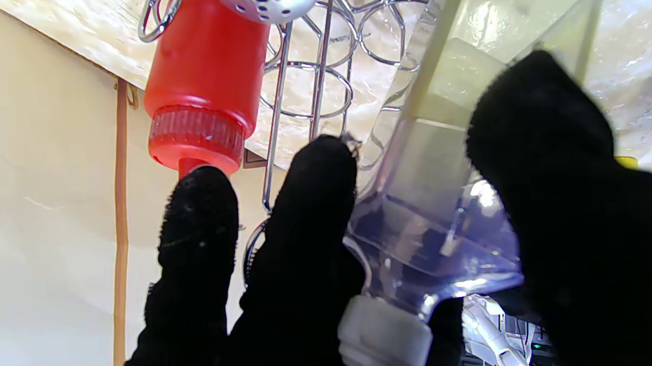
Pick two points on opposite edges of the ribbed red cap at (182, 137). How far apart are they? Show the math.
True size ≈ 3.6 cm
Endpoints: (150, 134), (243, 145)
Apparent size = √((243 − 150)² + (145 − 134)²) = 94 px
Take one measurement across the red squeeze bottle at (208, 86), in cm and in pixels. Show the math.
True size ≈ 4.3 cm
Endpoints: (149, 77), (259, 94)
Apparent size = √((259 − 149)² + (94 − 77)²) = 111 px
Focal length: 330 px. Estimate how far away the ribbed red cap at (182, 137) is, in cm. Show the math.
Distance from the camera = focal length × true size ÷ apparent size = 330 × 3.6 ÷ 94 = 12.6 cm
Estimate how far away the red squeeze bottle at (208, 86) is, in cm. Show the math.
Distance from the camera = focal length × true size ÷ apparent size = 330 × 4.3 ÷ 111 = 12.8 cm
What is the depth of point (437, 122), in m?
0.091
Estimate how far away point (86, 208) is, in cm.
30.2
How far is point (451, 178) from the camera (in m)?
0.087
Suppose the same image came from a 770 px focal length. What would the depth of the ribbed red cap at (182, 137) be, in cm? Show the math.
Distance from the camera = focal length × true size ÷ apparent size = 770 × 3.6 ÷ 94 = 29.5 cm
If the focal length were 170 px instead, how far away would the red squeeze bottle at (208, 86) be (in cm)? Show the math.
Distance from the camera = focal length × true size ÷ apparent size = 170 × 4.3 ÷ 111 = 6.6 cm
